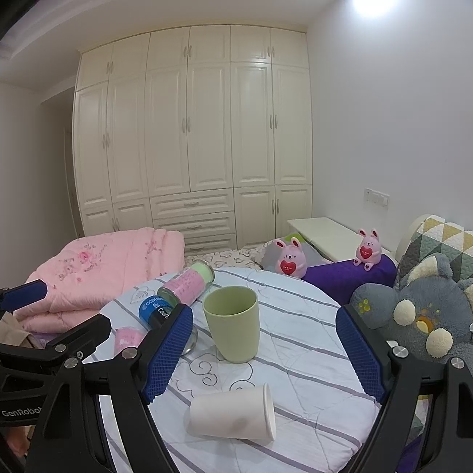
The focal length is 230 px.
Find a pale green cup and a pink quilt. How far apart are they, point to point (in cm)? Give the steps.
Pale green cup: at (231, 307), depth ~ 33.8 cm
Pink quilt: at (96, 268), depth ~ 90.2 cm
Offset across the image ~ 79.3 cm
Depth offset = 90.2 - 33.8 = 56.4 cm
Distance = sqrt(offset across the image**2 + depth offset**2) = sqrt(79.3**2 + 56.4**2) = 97.3 cm
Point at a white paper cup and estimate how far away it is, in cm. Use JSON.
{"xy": [242, 413], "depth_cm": 17.9}
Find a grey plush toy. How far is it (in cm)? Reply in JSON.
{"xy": [440, 317], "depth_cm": 50.8}
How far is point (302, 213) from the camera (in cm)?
224.3
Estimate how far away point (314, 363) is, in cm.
30.0
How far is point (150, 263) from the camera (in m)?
1.07
